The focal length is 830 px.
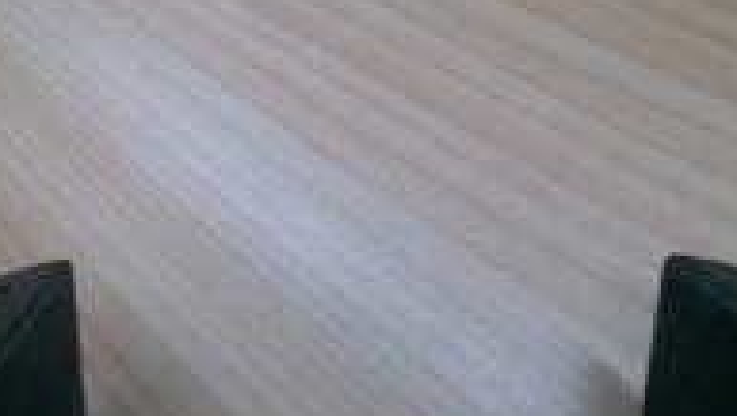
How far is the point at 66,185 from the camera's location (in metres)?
0.12

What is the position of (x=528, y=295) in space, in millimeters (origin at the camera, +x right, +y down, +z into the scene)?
(22, 12, 118)

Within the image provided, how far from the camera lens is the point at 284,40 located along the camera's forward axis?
0.458 feet

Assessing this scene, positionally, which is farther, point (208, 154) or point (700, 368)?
point (208, 154)

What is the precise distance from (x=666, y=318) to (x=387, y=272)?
0.130 ft

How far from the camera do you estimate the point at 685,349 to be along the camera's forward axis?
0.09 meters

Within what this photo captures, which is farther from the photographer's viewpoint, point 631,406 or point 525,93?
point 525,93

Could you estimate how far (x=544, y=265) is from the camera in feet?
0.40

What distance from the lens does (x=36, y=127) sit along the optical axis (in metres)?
0.13

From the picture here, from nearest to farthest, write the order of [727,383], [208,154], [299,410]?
1. [727,383]
2. [299,410]
3. [208,154]

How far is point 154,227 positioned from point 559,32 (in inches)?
2.99

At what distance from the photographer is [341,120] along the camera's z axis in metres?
0.13

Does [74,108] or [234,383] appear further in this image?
[74,108]

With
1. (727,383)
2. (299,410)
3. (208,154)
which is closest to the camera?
(727,383)

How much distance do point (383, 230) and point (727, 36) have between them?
0.238 ft

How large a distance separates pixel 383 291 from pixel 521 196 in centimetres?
2.7

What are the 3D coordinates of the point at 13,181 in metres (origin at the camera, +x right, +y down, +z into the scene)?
(-0.053, -0.004, 0.120)

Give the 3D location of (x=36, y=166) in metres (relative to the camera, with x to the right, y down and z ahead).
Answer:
(-0.050, -0.006, 0.122)

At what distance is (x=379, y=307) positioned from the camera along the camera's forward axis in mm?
115

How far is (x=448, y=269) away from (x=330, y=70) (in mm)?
40

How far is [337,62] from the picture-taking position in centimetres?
13.8

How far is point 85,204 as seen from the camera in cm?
11.9

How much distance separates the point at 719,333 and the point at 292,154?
0.221 ft
